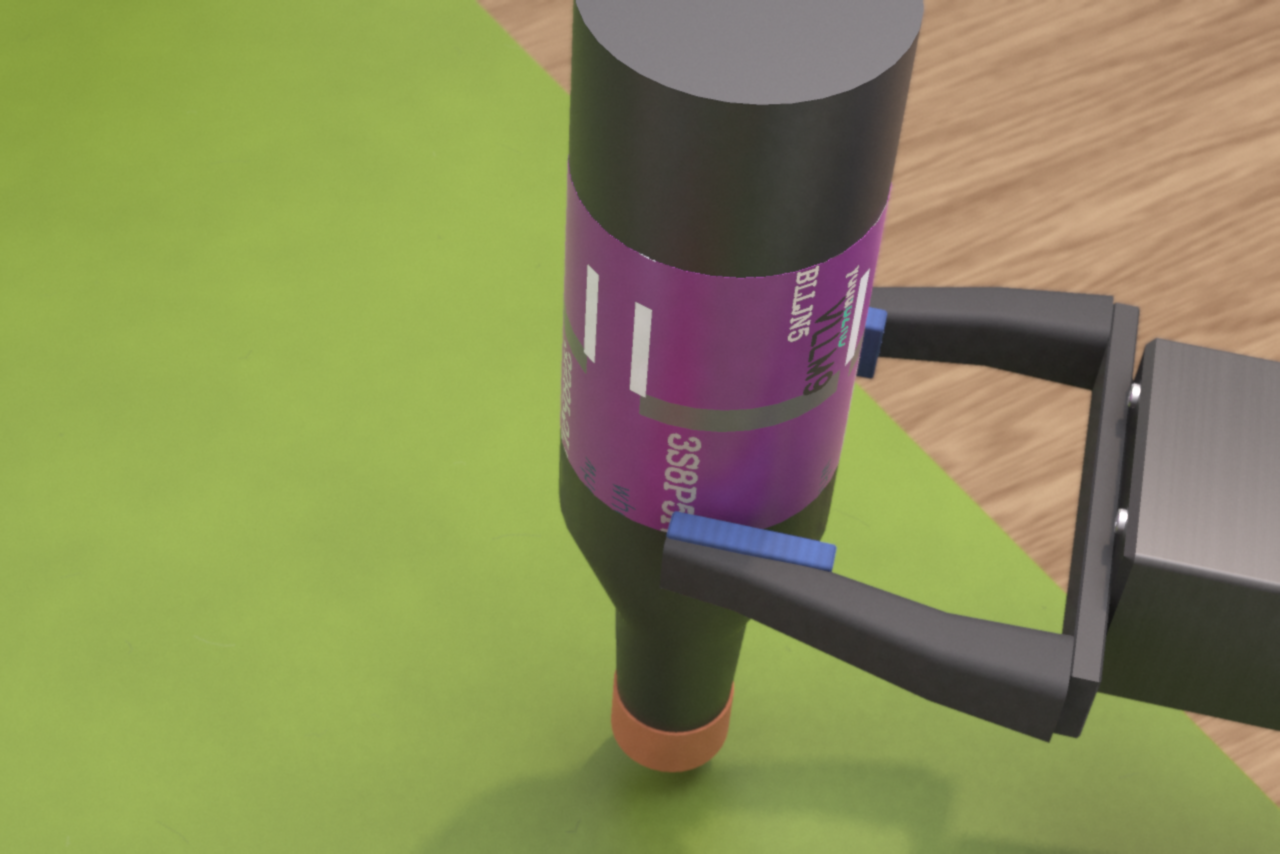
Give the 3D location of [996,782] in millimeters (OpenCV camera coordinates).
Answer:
(91, 91, 541)

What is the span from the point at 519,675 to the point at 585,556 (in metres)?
0.120

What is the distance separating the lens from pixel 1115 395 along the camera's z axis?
1.467ft

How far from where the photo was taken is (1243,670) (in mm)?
420

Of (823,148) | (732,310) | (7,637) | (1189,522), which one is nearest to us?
(823,148)

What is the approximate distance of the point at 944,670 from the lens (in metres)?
0.406

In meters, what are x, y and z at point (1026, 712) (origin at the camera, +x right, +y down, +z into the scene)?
(0.074, 0.055, 0.406)

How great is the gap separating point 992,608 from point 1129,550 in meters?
0.180

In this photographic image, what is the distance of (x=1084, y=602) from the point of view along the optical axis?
1.350 ft

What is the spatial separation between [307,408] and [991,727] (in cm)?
22.9

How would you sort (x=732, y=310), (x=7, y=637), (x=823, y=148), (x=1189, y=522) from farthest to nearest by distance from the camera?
(x=7, y=637)
(x=1189, y=522)
(x=732, y=310)
(x=823, y=148)

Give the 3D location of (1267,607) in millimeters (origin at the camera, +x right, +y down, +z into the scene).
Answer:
(120, 34, 404)

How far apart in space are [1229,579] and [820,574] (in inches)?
3.06

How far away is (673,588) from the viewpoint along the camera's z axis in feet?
1.401

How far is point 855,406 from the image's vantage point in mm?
642

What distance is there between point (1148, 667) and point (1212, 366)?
6.4 cm

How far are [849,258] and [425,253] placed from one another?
1.099ft

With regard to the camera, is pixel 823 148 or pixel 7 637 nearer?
pixel 823 148

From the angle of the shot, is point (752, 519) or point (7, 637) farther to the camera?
point (7, 637)

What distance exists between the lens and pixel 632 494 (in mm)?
425

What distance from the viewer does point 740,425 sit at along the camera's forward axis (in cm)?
40.3

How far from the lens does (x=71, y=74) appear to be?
774 millimetres

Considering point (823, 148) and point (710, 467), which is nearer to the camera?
point (823, 148)
